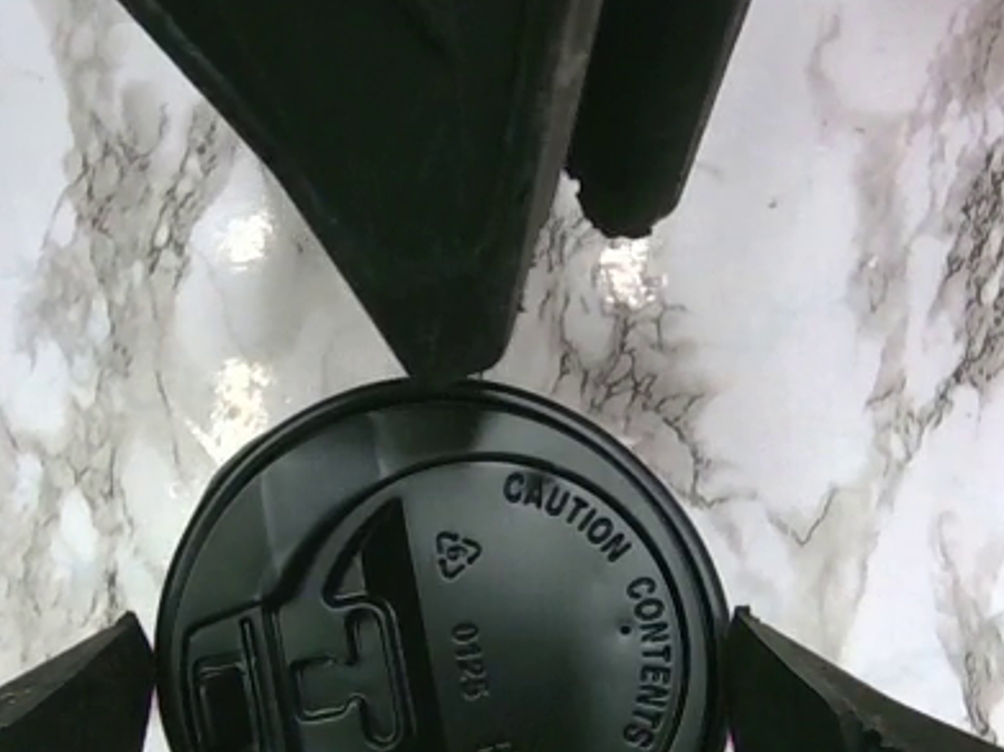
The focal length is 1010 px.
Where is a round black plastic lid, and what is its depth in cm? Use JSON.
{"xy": [442, 612], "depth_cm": 14.7}
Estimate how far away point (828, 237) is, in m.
0.274
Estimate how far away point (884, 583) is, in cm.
26.3
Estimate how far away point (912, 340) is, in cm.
27.0
